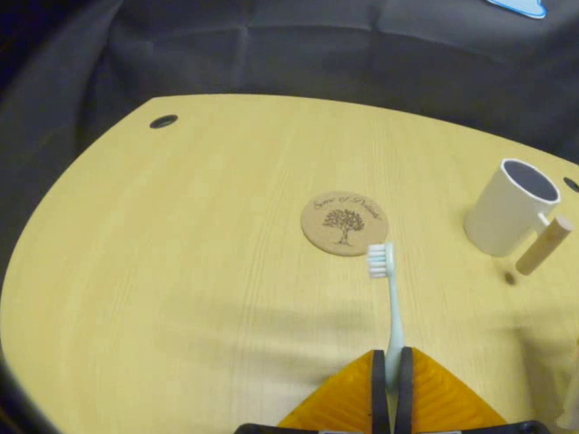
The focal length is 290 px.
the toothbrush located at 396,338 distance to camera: 131 mm.
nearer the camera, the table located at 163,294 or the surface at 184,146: The table located at 163,294.
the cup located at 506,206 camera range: 224 mm.
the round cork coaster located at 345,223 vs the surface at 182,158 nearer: The round cork coaster located at 345,223.
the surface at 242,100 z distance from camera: 586 mm.
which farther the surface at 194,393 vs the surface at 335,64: The surface at 335,64.
